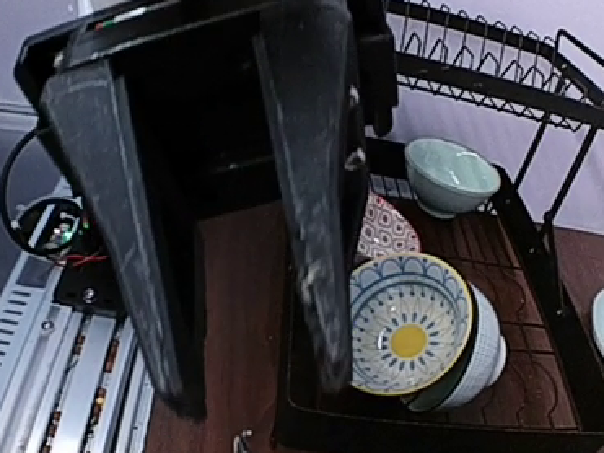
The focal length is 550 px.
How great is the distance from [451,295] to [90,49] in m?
0.362

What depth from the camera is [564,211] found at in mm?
775

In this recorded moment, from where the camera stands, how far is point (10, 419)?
1.174ft

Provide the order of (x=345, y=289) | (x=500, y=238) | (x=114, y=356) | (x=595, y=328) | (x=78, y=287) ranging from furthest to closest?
1. (x=500, y=238)
2. (x=595, y=328)
3. (x=78, y=287)
4. (x=114, y=356)
5. (x=345, y=289)

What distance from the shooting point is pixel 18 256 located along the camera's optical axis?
47.6cm

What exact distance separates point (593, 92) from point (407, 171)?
23.1cm

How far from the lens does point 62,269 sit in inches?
18.54

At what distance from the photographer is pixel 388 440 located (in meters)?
0.368

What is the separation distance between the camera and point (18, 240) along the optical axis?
482 millimetres

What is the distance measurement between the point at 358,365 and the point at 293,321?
7.6 cm

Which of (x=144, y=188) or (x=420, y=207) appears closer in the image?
(x=144, y=188)

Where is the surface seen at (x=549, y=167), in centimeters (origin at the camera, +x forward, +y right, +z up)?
(72.7, 35.0, 8.3)

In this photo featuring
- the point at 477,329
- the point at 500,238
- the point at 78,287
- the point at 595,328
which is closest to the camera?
the point at 477,329

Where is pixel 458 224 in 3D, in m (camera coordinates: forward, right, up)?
(0.652, 0.189, 0.003)

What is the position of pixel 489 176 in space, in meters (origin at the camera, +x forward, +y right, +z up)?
(0.629, 0.222, 0.058)

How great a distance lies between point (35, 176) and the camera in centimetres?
56.6

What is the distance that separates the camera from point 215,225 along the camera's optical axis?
56.8 centimetres

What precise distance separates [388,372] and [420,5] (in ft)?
1.265

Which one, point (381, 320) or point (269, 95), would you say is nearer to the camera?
point (269, 95)

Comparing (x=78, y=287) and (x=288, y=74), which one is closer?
(x=288, y=74)

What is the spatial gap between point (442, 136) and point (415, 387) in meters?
0.393

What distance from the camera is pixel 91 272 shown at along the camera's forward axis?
0.471m

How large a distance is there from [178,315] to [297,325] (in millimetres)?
383
